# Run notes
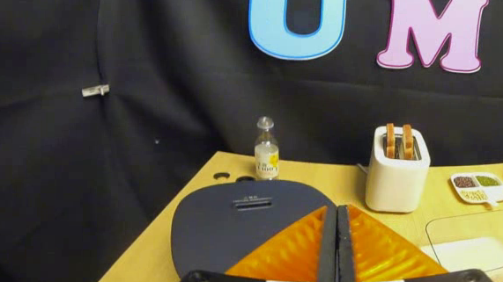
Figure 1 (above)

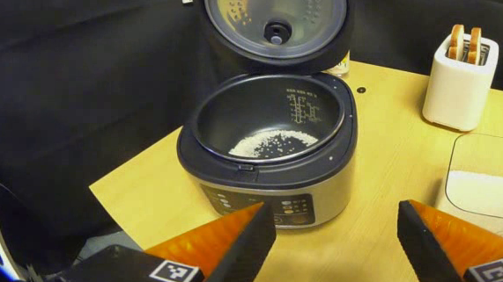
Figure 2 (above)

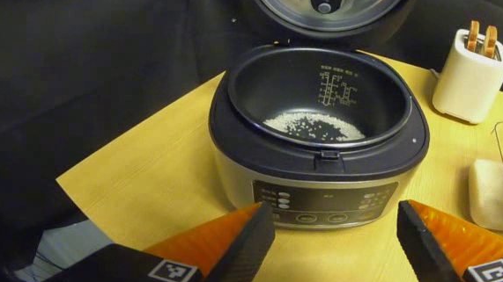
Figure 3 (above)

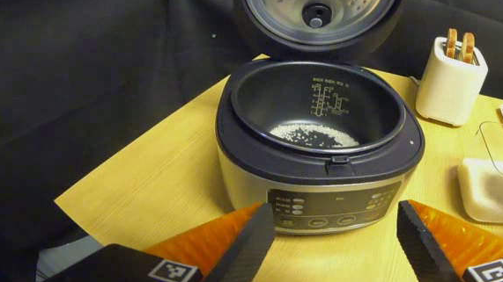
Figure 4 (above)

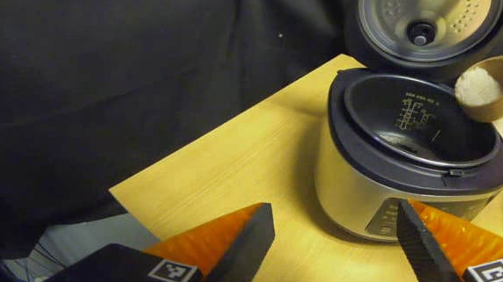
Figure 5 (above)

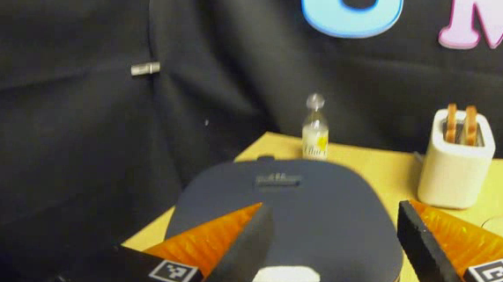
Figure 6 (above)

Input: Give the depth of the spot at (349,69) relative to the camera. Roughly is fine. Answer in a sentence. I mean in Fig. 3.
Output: The photo places the spot at (349,69) at a depth of 36 centimeters.
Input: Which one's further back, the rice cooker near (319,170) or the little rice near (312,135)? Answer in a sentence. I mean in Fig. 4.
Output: Between the rice cooker near (319,170) and the little rice near (312,135), the object deeper in the scene is the little rice.
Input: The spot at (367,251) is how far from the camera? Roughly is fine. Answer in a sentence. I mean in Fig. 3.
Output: The distance between the lens and the spot at (367,251) is 29 centimeters.
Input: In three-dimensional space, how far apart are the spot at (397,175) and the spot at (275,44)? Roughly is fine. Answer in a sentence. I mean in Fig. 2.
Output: The segment joining the spot at (397,175) and the spot at (275,44) has a length of 32 centimeters.
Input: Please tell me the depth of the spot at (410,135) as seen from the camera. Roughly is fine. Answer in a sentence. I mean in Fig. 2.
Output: Relative to the camera, the spot at (410,135) sits at a depth of 49 centimeters.
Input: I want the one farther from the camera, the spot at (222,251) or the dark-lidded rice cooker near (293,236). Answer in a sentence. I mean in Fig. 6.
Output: Between the spot at (222,251) and the dark-lidded rice cooker near (293,236), the more distant from the lens is the dark-lidded rice cooker near (293,236).
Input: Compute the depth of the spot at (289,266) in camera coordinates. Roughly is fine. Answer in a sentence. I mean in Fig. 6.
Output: The z-distance from the camera to the spot at (289,266) is 23 centimeters.
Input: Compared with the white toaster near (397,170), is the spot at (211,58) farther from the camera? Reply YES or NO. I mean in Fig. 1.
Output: YES
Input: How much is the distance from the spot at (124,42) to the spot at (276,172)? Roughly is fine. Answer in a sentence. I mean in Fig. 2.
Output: The distance separating the spot at (124,42) and the spot at (276,172) is roughly 79 centimeters.
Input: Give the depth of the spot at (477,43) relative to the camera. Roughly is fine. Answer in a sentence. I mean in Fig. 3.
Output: The spot at (477,43) sits 41 centimeters from the camera.
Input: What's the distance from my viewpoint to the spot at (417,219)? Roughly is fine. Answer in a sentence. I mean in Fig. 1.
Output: Looking through the camera, the spot at (417,219) is about 55 centimeters away.
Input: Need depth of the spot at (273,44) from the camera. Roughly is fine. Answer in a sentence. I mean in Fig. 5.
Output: The distance from the camera to the spot at (273,44) comes out to 92 centimeters.
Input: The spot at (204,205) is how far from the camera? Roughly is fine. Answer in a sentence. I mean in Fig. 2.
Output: The spot at (204,205) appears at a camera distance of 45 centimeters.
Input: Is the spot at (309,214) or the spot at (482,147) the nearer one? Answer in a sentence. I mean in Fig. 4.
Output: Between the spot at (309,214) and the spot at (482,147), the one closer to the camera is the spot at (309,214).
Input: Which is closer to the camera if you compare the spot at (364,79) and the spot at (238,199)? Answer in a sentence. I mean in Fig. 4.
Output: Between the spot at (364,79) and the spot at (238,199), the one closer to the camera is the spot at (238,199).
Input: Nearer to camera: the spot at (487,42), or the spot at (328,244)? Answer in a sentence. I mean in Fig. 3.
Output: When the spot at (487,42) and the spot at (328,244) are compared by distance to the camera, the closer is the spot at (328,244).
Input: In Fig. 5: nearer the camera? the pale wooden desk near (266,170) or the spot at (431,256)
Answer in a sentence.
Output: Looking at the pale wooden desk near (266,170) and the spot at (431,256), what sits nearer the lens is the spot at (431,256).
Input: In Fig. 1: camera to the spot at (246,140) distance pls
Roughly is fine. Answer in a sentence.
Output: The distance from the camera to the spot at (246,140) is 90 centimeters.
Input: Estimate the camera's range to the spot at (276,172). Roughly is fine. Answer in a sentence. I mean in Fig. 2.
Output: In camera coordinates, the spot at (276,172) has a depth of 30 centimeters.
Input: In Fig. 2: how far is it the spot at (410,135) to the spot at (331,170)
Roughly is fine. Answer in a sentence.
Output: Going straight from the spot at (410,135) to the spot at (331,170) covers 31 centimeters.
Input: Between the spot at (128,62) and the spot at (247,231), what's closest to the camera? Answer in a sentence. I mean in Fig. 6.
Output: Comparing the spot at (128,62) with the spot at (247,231), the nearer to the camera is the spot at (247,231).
